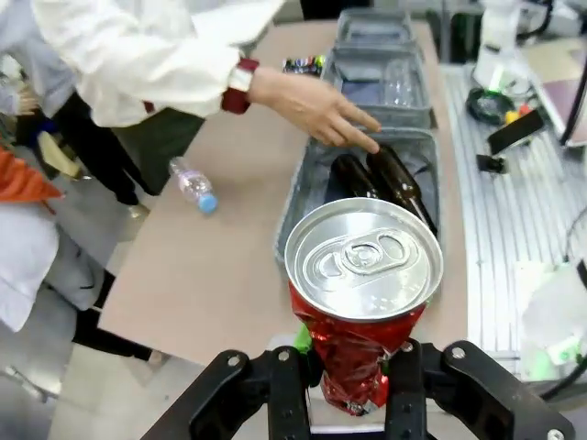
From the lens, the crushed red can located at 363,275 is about 10 centimeters away.
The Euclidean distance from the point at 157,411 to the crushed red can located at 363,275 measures 143 centimeters.
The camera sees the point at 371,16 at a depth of 94 centimeters.
